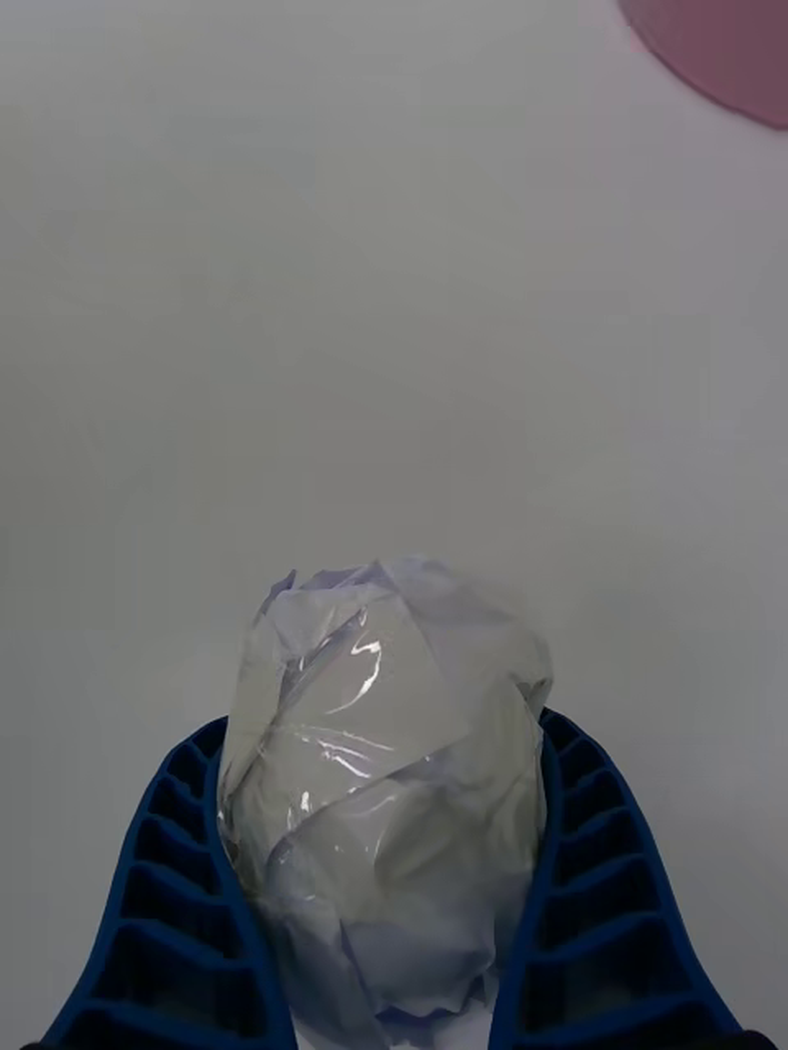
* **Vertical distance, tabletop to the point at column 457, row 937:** 69 millimetres
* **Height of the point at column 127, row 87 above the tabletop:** 0 millimetres
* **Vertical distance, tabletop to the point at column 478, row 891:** 69 millimetres
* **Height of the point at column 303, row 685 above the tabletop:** 63 millimetres
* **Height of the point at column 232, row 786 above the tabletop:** 59 millimetres
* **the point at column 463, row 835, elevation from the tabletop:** 72 millimetres
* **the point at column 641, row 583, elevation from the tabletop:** 0 millimetres
